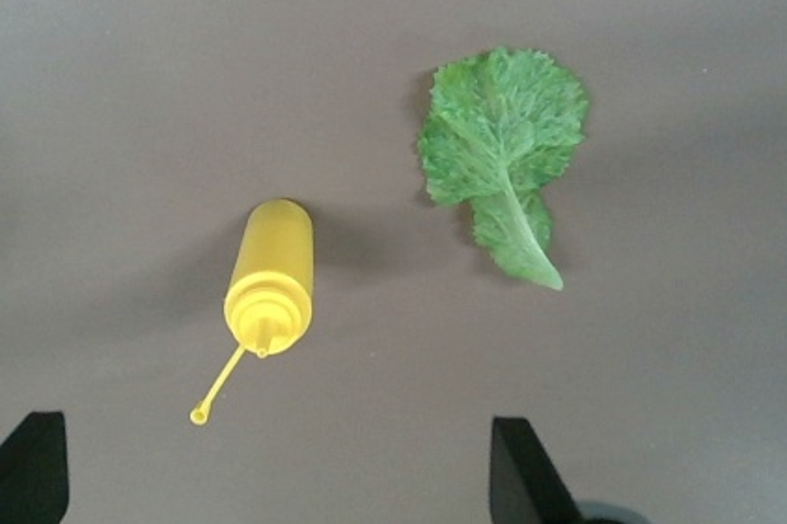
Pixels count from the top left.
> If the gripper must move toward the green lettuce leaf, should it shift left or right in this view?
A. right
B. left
A.
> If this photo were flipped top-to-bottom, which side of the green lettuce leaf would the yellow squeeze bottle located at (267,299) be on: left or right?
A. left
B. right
A.
